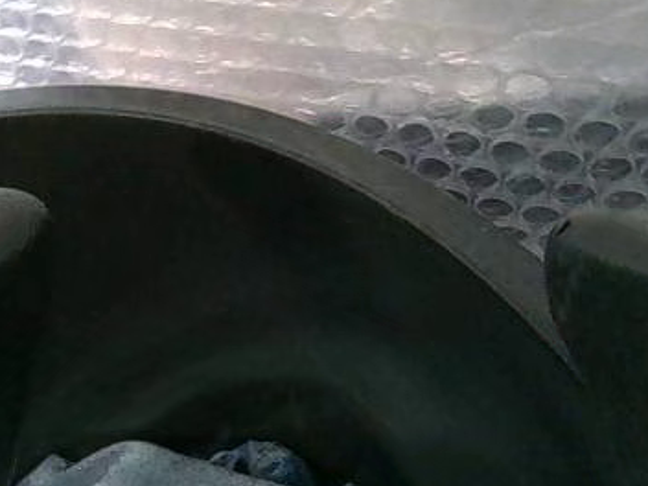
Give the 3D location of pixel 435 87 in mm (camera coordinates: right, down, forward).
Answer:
(25, -36, 172)

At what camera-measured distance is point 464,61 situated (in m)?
0.16

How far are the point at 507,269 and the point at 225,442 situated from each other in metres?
0.19

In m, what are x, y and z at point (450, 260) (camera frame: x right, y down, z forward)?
(0.021, 0.003, 0.134)

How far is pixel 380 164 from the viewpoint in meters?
0.14

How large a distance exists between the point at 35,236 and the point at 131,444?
0.756 ft

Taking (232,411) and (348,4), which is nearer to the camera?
(348,4)

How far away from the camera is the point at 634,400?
87 mm

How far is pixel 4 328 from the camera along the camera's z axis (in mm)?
75

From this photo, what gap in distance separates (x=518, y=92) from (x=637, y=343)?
9.4cm

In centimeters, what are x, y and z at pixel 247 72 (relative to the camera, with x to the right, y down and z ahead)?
(-1.9, -4.2, 18.0)

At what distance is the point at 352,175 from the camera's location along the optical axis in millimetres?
144

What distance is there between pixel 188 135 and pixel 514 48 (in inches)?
2.87

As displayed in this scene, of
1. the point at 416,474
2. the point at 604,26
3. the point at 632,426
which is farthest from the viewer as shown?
the point at 416,474

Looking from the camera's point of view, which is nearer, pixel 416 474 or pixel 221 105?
pixel 221 105

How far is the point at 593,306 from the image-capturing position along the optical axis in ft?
0.31

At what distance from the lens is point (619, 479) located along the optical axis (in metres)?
0.09

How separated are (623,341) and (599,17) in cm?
8.5

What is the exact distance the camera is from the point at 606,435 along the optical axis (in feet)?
0.30

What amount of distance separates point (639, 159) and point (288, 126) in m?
0.08

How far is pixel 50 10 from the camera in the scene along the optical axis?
0.17m

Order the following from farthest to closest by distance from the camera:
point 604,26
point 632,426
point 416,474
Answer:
point 416,474 > point 604,26 > point 632,426
